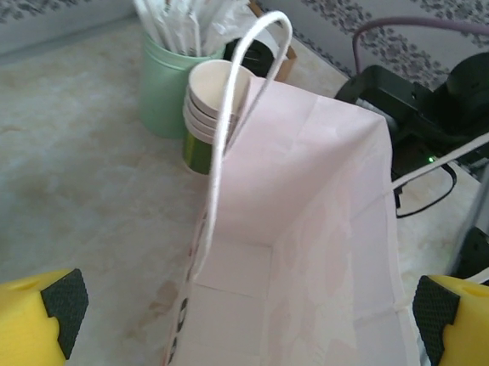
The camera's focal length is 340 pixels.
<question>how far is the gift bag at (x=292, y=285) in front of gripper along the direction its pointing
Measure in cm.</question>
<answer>19.0 cm.</answer>
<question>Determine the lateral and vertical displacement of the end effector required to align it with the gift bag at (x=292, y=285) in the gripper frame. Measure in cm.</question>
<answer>Right 4.4 cm / down 19.1 cm.</answer>
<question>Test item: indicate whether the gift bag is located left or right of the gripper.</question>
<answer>Right.</answer>
